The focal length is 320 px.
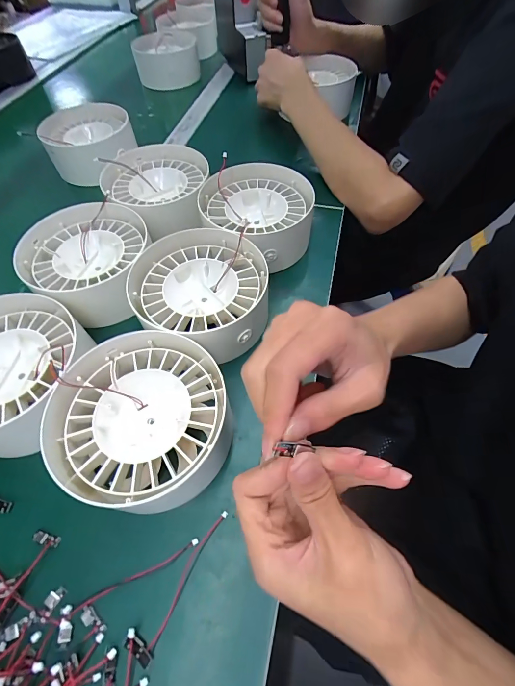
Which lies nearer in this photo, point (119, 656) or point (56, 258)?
point (119, 656)

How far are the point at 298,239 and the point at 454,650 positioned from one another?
0.361 meters

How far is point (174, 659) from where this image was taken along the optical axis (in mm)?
220

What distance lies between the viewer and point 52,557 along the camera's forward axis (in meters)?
0.250

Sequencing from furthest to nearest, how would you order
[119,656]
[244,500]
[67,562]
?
[67,562], [119,656], [244,500]

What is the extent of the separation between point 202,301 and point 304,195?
0.631 ft

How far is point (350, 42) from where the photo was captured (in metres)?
0.636

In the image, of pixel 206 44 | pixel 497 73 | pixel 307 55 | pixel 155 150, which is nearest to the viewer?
pixel 497 73

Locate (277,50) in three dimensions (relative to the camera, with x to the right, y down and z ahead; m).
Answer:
(0.034, -0.491, 0.538)

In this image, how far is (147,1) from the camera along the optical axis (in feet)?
3.880

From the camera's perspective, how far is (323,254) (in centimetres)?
43.3

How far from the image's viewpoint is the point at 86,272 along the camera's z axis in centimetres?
38.1

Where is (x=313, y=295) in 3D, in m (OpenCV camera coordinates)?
(0.068, -0.058, 0.391)

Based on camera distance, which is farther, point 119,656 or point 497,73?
point 497,73

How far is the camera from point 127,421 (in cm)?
28.2

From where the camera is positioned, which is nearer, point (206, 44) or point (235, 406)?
point (235, 406)

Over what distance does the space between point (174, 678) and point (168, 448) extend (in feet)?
0.488

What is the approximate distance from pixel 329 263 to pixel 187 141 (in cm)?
40.0

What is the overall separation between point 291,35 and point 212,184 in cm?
36.3

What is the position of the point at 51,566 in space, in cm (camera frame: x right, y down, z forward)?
(-15.9, 17.3, 24.7)

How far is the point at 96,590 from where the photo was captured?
23.8 centimetres

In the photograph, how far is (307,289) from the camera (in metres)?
0.397

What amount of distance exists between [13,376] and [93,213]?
0.693 feet
